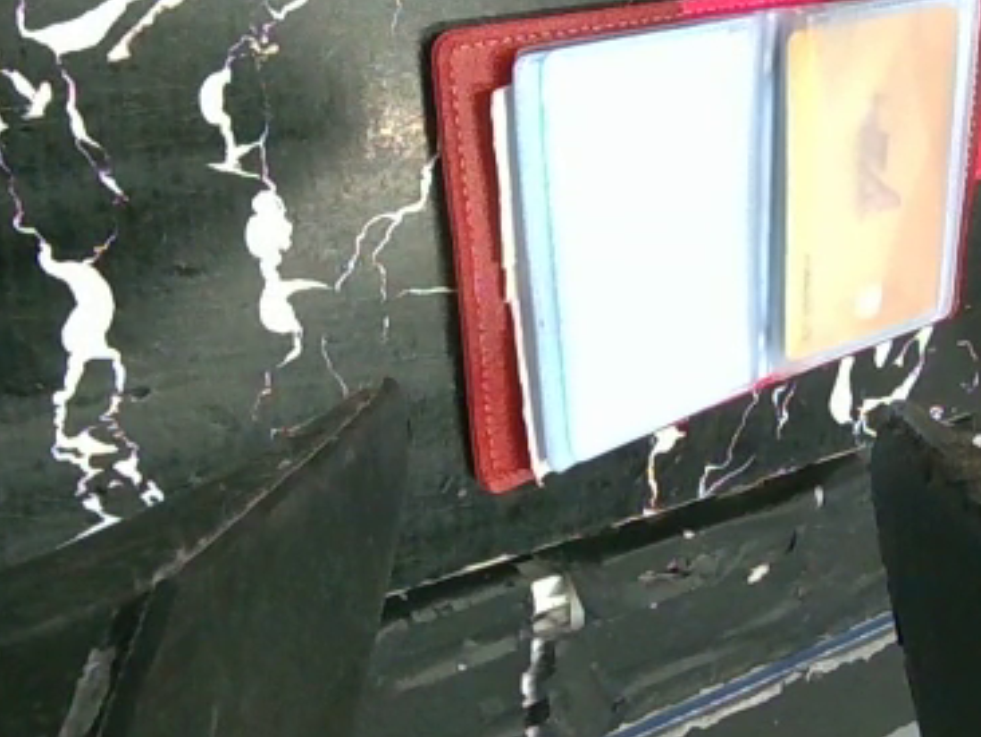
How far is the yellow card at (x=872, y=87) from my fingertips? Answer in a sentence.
The gap from the gripper tips to the yellow card at (x=872, y=87) is around 14.0 cm.

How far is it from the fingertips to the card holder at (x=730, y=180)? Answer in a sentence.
The separation between the fingertips and the card holder at (x=730, y=180) measures 10.5 cm.

